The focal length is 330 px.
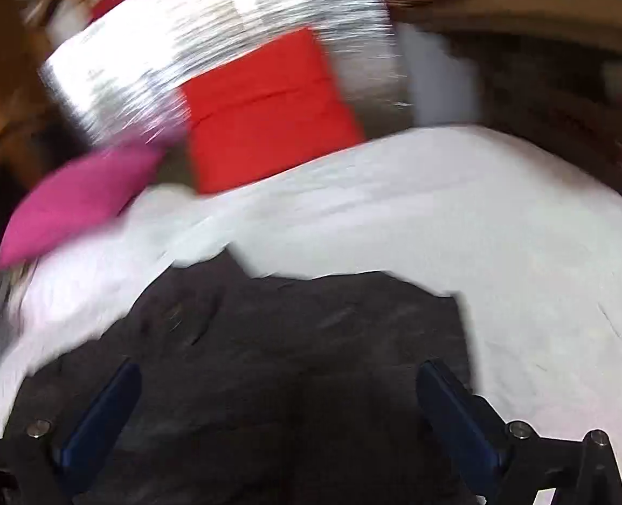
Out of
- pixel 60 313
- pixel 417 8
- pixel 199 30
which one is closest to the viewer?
pixel 60 313

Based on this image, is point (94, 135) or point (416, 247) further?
point (94, 135)

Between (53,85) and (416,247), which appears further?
(53,85)

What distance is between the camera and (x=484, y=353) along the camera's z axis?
0.638ft

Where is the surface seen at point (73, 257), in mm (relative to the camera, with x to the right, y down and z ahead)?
(-449, 8, 516)

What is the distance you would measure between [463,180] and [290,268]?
234 millimetres

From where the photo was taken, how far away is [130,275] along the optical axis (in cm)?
46.3

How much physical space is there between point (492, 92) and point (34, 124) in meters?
1.36

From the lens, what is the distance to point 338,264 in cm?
31.2

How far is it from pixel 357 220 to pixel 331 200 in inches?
2.84

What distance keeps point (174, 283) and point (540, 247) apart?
14.31 inches

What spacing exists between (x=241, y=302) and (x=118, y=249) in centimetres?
35.9

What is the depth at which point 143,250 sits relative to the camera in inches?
20.01

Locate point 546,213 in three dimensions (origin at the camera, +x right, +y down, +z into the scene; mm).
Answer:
(239, -40, 271)

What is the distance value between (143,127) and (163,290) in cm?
72.5

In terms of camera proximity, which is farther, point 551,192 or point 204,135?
point 204,135

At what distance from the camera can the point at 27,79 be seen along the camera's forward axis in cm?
65.2

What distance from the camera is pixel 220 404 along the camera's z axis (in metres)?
0.19

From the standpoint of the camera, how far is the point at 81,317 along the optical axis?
0.41m

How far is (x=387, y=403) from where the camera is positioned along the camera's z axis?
0.17m

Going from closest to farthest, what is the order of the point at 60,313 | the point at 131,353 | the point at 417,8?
the point at 131,353 < the point at 60,313 < the point at 417,8

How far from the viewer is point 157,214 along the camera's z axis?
556 millimetres

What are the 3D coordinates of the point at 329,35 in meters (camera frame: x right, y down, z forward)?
(0.061, -0.557, 0.726)
